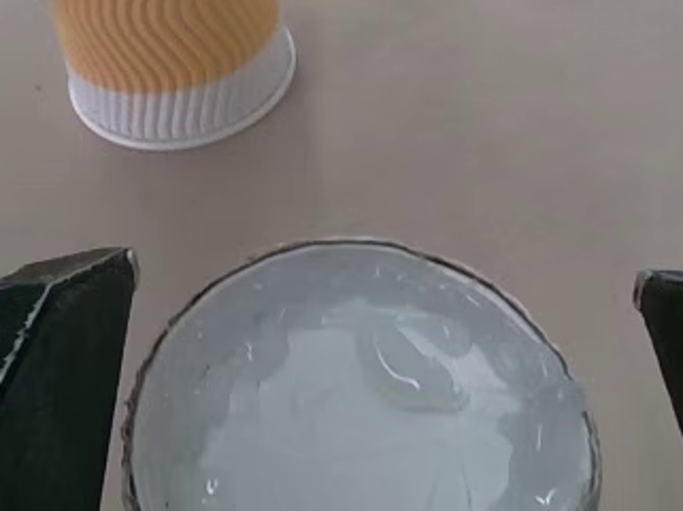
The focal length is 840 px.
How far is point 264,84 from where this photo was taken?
0.243m

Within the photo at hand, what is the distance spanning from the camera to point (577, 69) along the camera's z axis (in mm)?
255

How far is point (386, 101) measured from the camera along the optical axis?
0.250m

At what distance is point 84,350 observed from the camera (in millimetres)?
89

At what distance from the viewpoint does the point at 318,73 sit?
0.259m

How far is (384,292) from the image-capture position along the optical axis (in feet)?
0.376

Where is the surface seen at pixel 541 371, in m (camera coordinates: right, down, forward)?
(0.025, 0.014, 0.104)

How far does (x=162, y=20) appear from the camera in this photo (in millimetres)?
210

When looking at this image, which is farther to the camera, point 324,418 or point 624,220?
point 624,220

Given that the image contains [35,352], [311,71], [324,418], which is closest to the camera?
[35,352]

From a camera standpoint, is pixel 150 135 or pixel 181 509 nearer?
pixel 181 509

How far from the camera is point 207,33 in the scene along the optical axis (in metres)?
0.217

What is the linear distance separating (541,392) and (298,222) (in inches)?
4.99

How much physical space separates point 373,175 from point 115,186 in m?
0.071

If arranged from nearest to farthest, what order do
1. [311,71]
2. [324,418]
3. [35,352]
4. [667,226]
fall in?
[35,352], [324,418], [667,226], [311,71]

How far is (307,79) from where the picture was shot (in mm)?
257

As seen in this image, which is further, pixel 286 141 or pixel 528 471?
pixel 286 141

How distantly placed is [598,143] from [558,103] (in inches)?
0.76

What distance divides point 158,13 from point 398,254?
12.2 cm

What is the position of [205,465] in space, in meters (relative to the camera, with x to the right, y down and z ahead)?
(-0.015, 0.023, 0.093)

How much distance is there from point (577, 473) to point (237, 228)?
0.139m

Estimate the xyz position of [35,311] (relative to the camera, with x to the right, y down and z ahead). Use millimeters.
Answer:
(-28, 5, 76)

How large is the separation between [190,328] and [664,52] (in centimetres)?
21.0
